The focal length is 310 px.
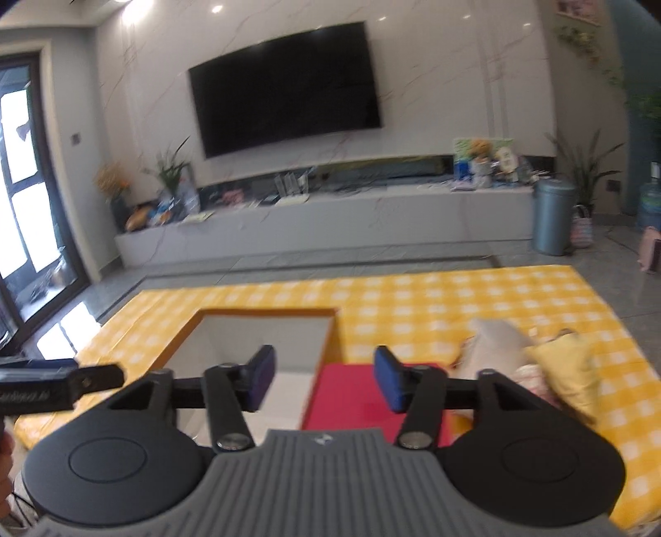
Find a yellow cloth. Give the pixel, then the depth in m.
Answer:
(566, 372), 0.249 m

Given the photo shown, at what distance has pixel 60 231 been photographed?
2.02 metres

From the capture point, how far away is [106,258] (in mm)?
2402

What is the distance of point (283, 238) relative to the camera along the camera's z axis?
6.460ft

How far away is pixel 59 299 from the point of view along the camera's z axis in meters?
2.00

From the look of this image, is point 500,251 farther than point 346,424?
Yes

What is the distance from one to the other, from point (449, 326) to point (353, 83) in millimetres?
1619

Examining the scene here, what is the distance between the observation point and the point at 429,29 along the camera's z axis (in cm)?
135.5

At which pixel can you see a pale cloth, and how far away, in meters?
(496, 343), 0.345 meters

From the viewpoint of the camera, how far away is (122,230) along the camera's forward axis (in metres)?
2.33

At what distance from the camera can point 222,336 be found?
44.9cm

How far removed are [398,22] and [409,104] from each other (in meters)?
0.57

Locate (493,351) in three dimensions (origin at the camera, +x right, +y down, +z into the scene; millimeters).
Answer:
(211, 90, 343)

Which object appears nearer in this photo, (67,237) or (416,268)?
(416,268)

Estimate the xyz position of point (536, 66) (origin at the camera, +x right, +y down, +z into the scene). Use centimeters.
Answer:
(135.0, -137.0, 128.3)

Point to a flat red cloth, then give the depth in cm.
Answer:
(351, 397), 26.0 cm

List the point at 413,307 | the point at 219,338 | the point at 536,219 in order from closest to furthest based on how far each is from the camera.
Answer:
1. the point at 219,338
2. the point at 413,307
3. the point at 536,219

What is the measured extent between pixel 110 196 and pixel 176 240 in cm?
86.5

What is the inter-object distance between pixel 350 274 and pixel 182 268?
1.31 meters

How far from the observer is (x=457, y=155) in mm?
1711
